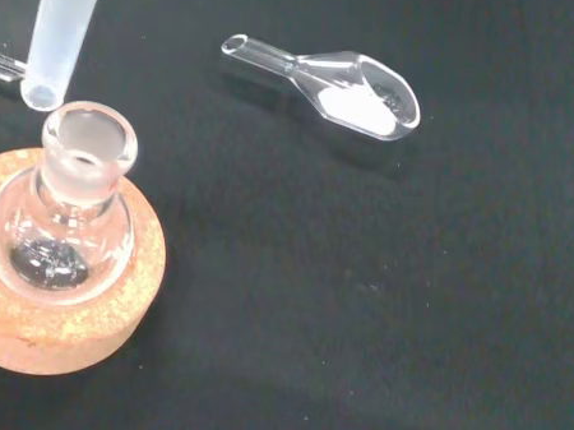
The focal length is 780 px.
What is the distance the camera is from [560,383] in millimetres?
371

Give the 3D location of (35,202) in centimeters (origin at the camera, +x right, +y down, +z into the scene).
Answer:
(-8.1, -0.4, 24.8)

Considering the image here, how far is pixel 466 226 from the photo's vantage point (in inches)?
15.67

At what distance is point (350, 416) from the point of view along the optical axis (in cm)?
31.4

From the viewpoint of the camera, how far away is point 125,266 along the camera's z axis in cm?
26.8

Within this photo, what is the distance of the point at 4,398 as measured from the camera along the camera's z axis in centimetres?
26.1

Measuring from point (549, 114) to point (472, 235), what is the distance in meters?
0.123

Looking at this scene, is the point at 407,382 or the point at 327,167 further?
the point at 327,167

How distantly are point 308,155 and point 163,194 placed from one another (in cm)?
8.1

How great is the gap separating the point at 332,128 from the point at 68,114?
187 millimetres

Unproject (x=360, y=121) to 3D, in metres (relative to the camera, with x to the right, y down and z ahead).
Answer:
(0.037, -0.047, 0.398)

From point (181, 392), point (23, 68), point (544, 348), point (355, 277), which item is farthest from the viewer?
point (544, 348)

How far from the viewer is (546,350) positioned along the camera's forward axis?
1.238 feet

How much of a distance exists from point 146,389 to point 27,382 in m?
0.042

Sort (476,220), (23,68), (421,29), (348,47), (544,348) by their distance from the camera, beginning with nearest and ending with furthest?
(23,68), (544,348), (476,220), (348,47), (421,29)

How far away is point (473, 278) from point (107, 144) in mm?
214

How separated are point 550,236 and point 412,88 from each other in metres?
0.108

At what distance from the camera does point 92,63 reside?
1.152 feet

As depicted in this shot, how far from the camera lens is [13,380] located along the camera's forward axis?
26.5 centimetres

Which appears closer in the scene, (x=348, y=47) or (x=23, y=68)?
(x=23, y=68)

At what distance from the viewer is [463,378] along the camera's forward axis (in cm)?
34.8

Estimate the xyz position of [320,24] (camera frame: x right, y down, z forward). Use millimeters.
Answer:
(18, -104, 433)
